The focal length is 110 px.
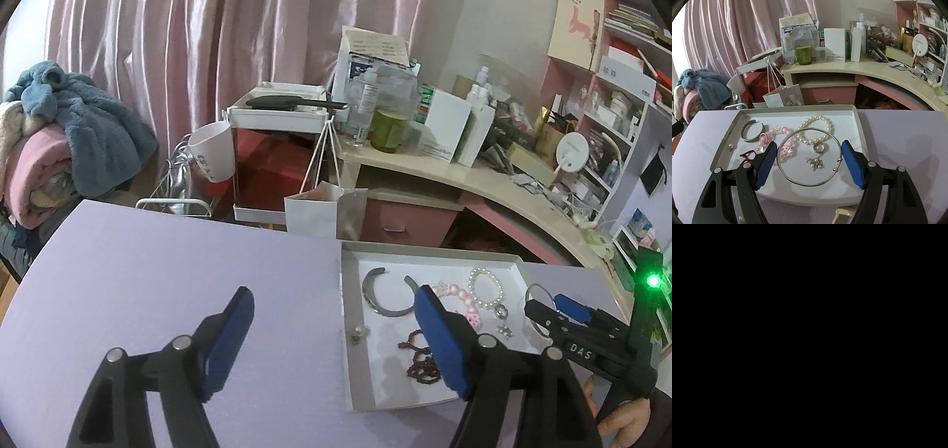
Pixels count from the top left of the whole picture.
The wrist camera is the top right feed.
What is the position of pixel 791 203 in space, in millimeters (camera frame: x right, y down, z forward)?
(-25, 121, 109)

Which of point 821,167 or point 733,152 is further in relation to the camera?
point 733,152

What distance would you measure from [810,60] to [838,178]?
0.531 meters

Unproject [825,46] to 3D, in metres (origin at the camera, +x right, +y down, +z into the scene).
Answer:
(0.083, -0.344, 0.507)

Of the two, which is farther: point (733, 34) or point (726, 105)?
point (726, 105)

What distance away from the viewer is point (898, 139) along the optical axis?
0.571 feet

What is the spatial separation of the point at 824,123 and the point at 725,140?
0.780 ft

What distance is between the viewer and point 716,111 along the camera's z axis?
340 millimetres

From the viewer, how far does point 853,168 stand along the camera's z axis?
7.9cm

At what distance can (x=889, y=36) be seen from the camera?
512 millimetres

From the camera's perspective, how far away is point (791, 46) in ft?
1.565

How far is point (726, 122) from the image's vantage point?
28.0 cm

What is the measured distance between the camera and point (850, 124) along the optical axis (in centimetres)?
22.1

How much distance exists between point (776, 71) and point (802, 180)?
49.8 centimetres

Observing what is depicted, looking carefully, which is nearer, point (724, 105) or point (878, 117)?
point (878, 117)

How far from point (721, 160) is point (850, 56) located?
71.3cm

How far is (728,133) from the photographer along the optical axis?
0.217 meters

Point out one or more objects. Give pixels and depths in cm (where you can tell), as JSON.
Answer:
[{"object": "pearl bracelet", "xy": [828, 122]}, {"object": "pink bead bracelet", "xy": [767, 136]}, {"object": "pendant chain", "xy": [816, 163]}, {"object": "open silver cuff", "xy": [751, 140], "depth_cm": 21.3}, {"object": "shallow grey tray", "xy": [725, 139], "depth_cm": 20.4}, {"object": "cluttered desk", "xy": [846, 69], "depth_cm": 47.1}]
